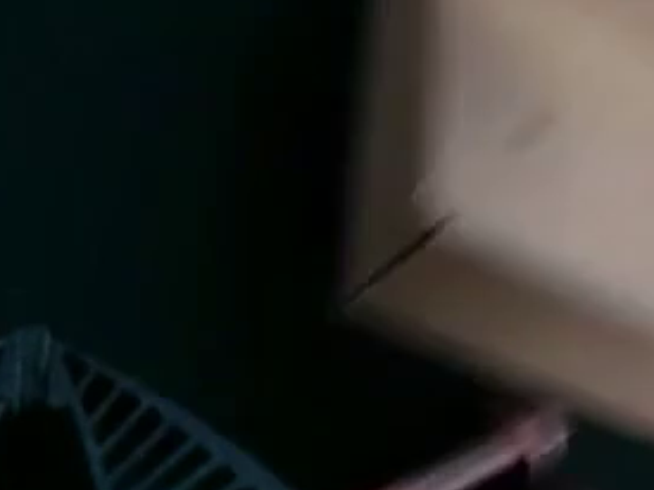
**Question:** Of point column 367, row 200 and the cardboard box at column 588, row 184, which sits deeper in the scene?
**Answer:** The cardboard box at column 588, row 184 sits farther back.

**Question:** Of point column 101, row 443 and point column 334, row 281, which sits deeper in the scene?
**Answer:** Point column 334, row 281 sits farther back.

**Question:** Of point column 103, row 53 and point column 129, row 322, which sits deeper in the scene?
**Answer:** Point column 103, row 53 sits farther back.

**Question:** So is point column 507, row 436 further from the camera than 10 cm, would you say?
**Answer:** Yes.

